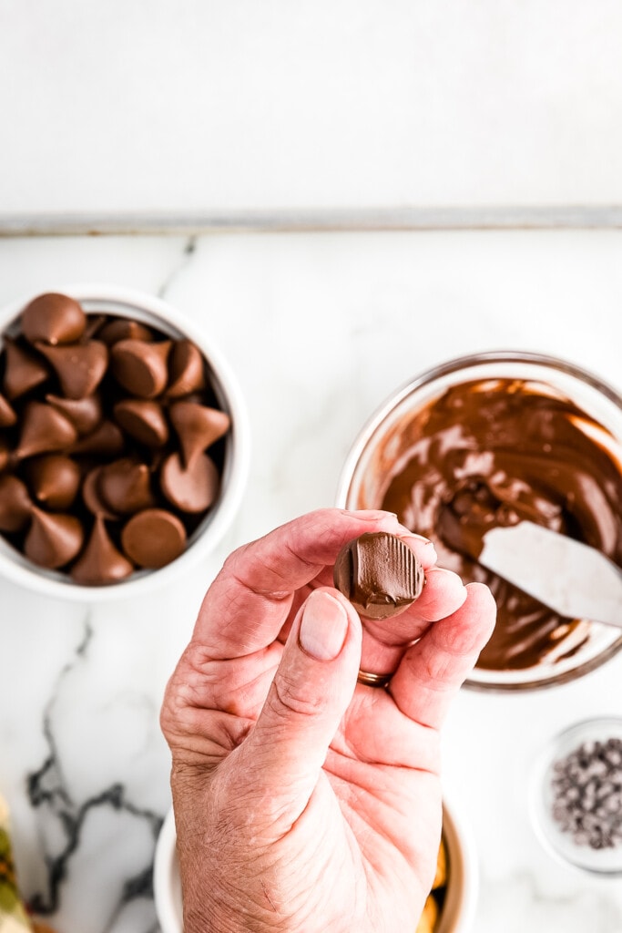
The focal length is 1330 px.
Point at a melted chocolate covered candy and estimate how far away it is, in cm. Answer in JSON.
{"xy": [379, 575], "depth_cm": 28.1}
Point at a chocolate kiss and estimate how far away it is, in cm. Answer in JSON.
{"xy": [77, 365], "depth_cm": 39.4}
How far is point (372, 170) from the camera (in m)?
0.447
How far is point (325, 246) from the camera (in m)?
0.445
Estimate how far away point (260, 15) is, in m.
0.449
